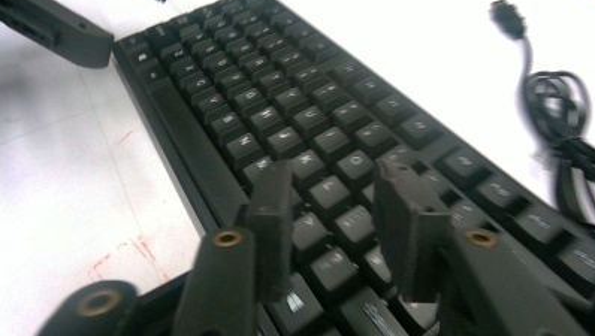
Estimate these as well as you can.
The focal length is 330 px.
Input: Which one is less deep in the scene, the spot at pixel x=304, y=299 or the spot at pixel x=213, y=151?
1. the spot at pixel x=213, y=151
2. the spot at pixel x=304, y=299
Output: 2
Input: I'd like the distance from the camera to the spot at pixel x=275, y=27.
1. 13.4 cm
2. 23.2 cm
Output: 2
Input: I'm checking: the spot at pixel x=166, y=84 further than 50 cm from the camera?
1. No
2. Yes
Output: 1
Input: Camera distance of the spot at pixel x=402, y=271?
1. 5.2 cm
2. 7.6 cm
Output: 2
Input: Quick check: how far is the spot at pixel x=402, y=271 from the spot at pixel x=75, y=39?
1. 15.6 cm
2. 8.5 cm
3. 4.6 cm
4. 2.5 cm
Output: 1
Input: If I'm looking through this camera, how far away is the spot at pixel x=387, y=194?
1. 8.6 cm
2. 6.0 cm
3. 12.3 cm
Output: 1
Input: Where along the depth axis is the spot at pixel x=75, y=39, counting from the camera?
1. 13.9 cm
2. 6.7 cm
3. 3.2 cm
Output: 1
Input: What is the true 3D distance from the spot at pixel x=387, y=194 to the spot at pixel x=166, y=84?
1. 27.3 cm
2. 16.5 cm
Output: 2
